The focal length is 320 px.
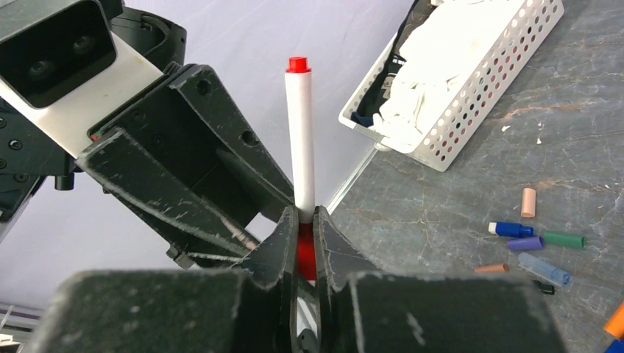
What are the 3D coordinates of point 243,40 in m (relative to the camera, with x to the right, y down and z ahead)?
(-0.104, -0.215, 0.496)

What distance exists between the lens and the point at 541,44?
0.426 m

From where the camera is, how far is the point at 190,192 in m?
0.146

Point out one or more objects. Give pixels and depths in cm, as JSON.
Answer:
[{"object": "white pen", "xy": [299, 140], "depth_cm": 13.1}, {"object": "white perforated tray", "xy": [472, 96], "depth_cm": 40.6}]

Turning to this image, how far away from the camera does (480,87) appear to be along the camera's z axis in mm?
406

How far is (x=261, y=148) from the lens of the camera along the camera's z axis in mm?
164

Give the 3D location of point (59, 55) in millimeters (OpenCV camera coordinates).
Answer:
(-99, -48, 125)

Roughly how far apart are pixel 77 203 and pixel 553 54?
0.714 meters

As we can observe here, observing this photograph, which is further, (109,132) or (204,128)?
(204,128)

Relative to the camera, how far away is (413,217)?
45.1cm

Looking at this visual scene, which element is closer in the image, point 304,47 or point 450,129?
point 450,129

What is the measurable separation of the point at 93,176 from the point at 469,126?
43.3 centimetres

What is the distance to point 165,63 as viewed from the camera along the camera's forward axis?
0.215m

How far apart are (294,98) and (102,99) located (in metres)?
0.093

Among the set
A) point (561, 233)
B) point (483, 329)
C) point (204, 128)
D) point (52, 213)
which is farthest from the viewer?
point (52, 213)

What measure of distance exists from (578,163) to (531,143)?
5.5cm

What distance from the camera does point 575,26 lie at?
15.92 inches

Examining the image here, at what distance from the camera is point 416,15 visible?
52.0 cm
